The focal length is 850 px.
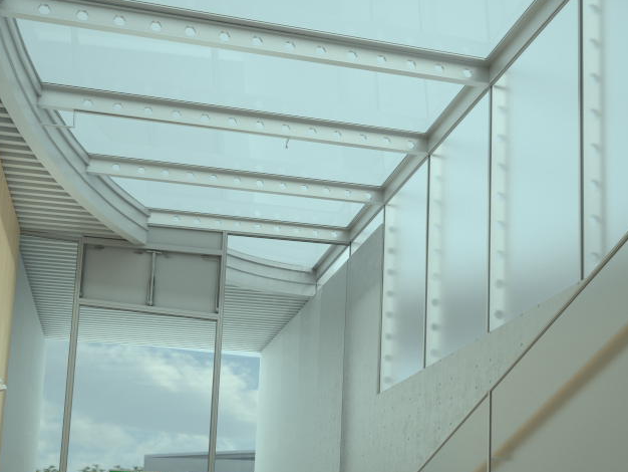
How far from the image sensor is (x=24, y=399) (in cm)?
1178

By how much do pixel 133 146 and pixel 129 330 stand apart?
9.15 feet

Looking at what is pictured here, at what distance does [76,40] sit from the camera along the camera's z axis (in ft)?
29.0

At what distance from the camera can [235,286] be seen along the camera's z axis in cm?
1304

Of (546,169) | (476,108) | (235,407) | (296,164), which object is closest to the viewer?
(546,169)

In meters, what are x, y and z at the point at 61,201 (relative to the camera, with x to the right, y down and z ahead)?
(-3.16, -0.37, 11.48)

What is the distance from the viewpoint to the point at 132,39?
28.9 feet

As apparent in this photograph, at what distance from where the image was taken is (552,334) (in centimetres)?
367

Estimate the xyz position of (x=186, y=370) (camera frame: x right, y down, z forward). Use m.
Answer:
(-1.85, 1.93, 12.43)

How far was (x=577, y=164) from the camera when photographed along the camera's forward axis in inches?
274

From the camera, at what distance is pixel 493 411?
162 inches

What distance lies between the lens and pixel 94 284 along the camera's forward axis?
496 inches

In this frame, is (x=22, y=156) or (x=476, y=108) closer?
(x=476, y=108)

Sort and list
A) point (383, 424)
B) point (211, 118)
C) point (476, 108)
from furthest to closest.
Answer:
point (383, 424) > point (211, 118) > point (476, 108)

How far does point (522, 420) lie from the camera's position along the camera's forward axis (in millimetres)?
3799

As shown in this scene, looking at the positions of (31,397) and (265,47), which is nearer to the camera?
(265,47)

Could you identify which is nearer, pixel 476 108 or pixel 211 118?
pixel 476 108

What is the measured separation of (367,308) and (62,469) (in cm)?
473

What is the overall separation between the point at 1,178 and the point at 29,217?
5.66 ft

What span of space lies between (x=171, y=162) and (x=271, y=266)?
252 centimetres

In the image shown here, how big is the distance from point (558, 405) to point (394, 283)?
7705mm

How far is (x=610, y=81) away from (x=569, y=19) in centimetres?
107

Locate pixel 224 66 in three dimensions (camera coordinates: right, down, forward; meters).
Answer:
(-0.87, -1.61, 9.23)
